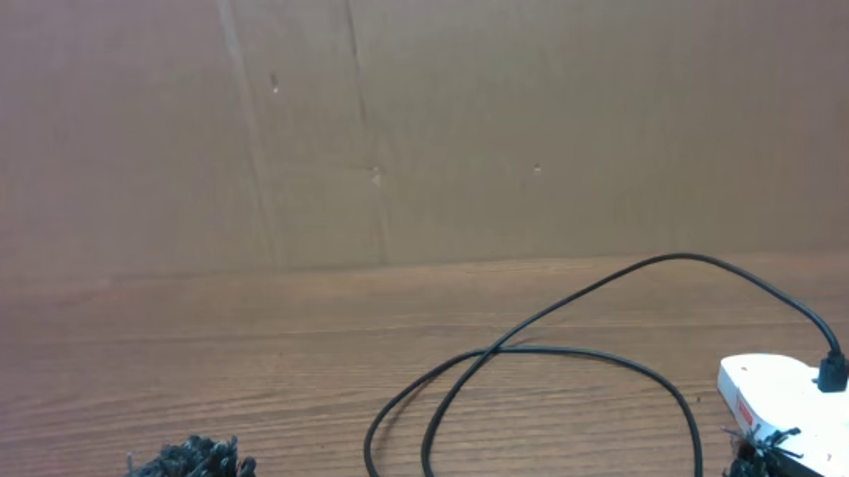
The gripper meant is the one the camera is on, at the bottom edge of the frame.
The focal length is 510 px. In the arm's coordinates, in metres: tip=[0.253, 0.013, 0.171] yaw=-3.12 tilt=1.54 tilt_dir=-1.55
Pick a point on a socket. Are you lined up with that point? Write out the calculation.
Socket: pixel (796, 408)
Spot straight below the gripper: below the picture
Offset right in the picture ≈ 0.167 m
Offset up in the picture ≈ 0.154 m
Picture right, in the arm's axes = (cos(yaw), sin(yaw)) = (cos(-3.12), sin(-3.12)) = (-1.000, -0.022)
Picture up, in the arm's axes = (-sin(yaw), cos(yaw)) = (0.022, -1.000)
Move = offset right × picture right + offset up × picture up = 0.167 × (-1.000, -0.022) + 0.154 × (0.022, -1.000) = (-0.164, -0.158) m
New position = tip + move = (0.253, 0.013) + (-0.164, -0.158) = (0.089, -0.145) m
Length of the move = √((-0.164)² + (-0.158)²) = 0.228 m
Lined up (within 0.02 m)? 0.228 ≥ 0.02, so no
